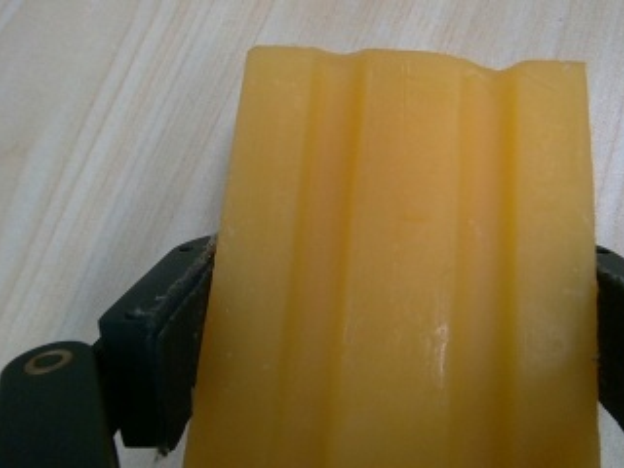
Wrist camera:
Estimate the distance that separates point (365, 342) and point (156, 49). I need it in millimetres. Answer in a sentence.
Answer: That's roughly 110 mm.
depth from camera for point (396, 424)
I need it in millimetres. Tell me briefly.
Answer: 66 mm, roughly.
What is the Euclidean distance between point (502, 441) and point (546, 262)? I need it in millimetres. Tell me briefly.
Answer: 30 mm
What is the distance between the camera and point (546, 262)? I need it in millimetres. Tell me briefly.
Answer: Roughly 70 mm.
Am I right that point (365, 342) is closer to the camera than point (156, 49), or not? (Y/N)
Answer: Y
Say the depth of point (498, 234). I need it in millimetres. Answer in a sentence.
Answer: I'd say 72 mm.
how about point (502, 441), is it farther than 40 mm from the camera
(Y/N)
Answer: Y
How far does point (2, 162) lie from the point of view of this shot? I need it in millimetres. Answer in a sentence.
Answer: Point (2, 162) sits about 129 mm away.
